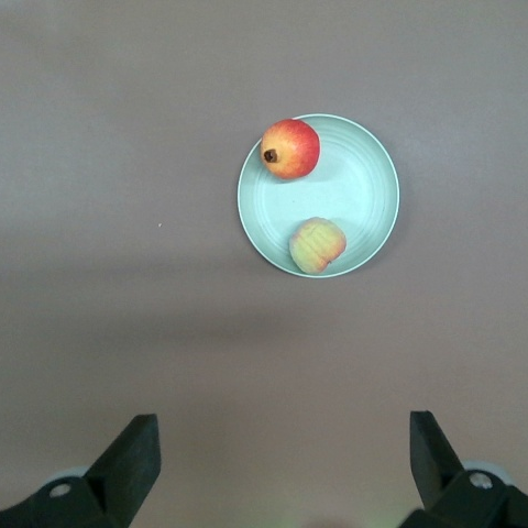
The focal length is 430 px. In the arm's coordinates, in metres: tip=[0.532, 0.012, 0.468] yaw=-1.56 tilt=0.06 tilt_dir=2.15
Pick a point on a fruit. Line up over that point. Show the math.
Fruit: pixel (289, 142)
Spot straight below the gripper: (318, 265)
Offset right in the picture ≈ -0.034 m
Offset up in the picture ≈ 0.155 m
Picture right, in the arm's axes = (cos(yaw), sin(yaw)) = (cos(-1.56), sin(-1.56)) = (0.011, -1.000)
Picture up, in the arm's axes = (-sin(yaw), cos(yaw)) = (1.000, 0.011)
Move = offset right × picture right + offset up × picture up = -0.034 × (0.011, -1.000) + 0.155 × (1.000, 0.011) = (0.155, 0.036) m
Target = tip + move = (0.532, 0.012) + (0.155, 0.036) = (0.687, 0.048) m
Distance to move = √(0.155² + 0.036²) = 0.159 m
Lined up before the move (within 0.02 m)? 0.159 ≥ 0.02, so no
